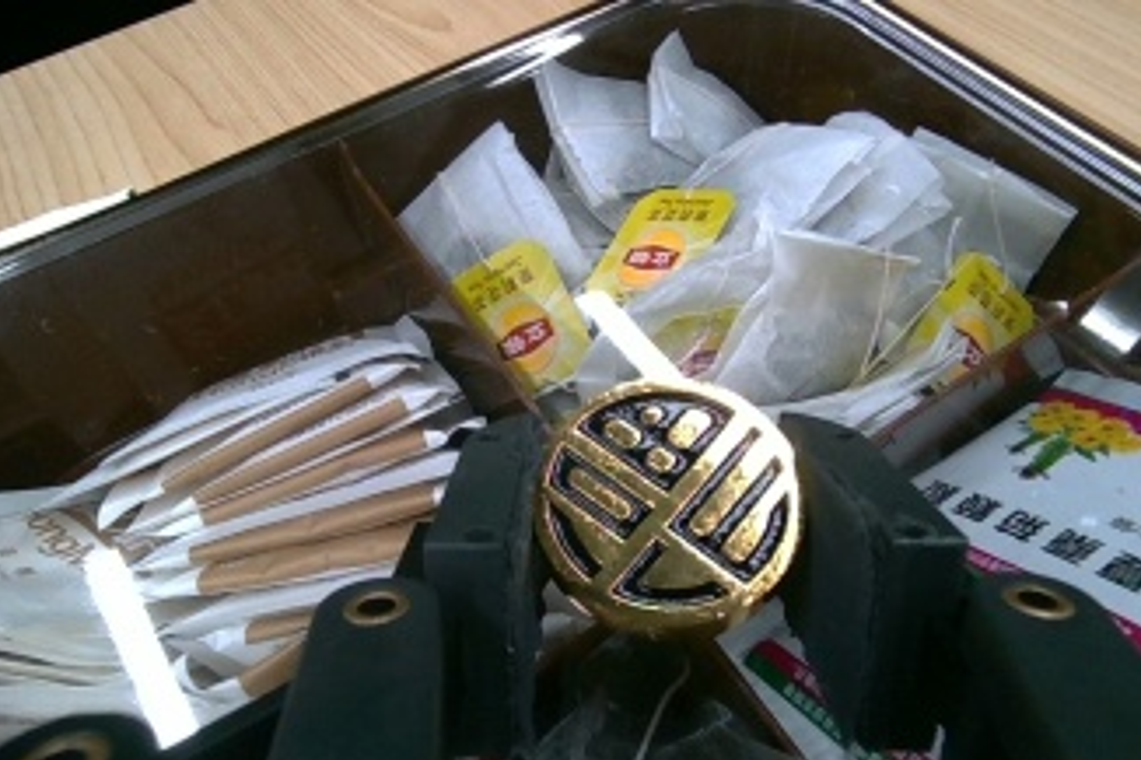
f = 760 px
How much jaw opening does the round black-and-gold disc require?
A: 3.1 cm B: 1.6 cm
=> A
